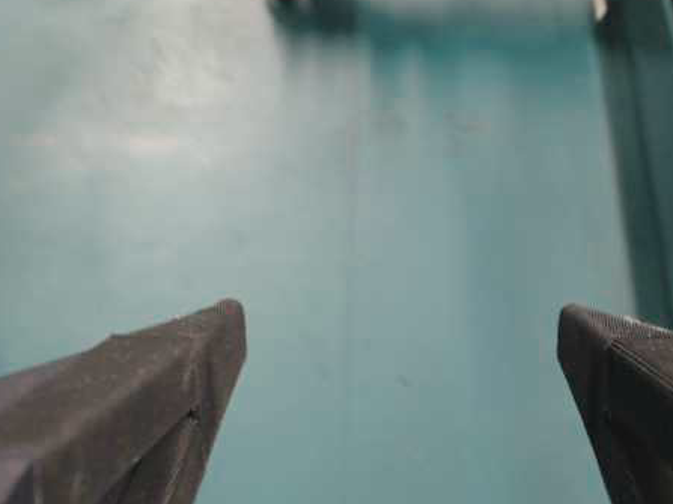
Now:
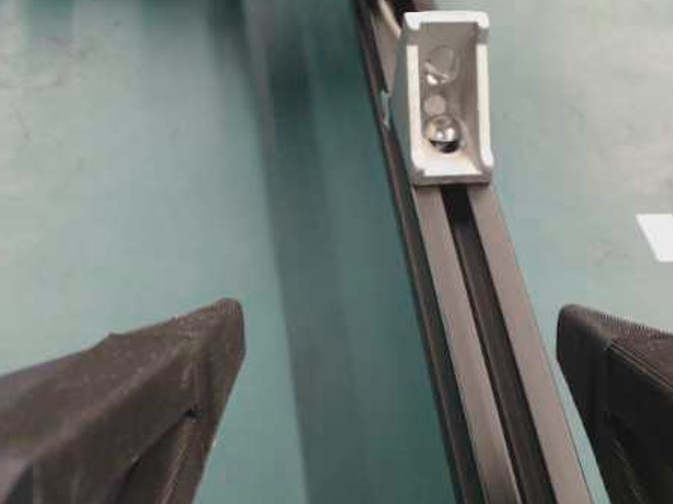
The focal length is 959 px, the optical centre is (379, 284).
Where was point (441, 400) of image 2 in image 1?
out of view
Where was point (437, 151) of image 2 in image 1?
out of view
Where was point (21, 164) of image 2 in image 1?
[436, 218]
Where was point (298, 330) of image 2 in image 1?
hidden
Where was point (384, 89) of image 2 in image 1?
out of view
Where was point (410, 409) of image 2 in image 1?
out of view
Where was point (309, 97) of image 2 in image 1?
[653, 173]
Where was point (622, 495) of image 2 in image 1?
on the gripper
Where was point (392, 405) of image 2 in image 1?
out of view
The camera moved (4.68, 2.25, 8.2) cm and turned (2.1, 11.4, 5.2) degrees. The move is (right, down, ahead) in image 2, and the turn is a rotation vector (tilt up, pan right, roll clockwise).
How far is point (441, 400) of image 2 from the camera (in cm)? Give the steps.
Match in image 1: out of view, so can't triangulate
Depth ~ 19.1 cm
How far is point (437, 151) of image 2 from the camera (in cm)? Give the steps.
Match in image 1: out of view, so can't triangulate
Depth ~ 21.8 cm
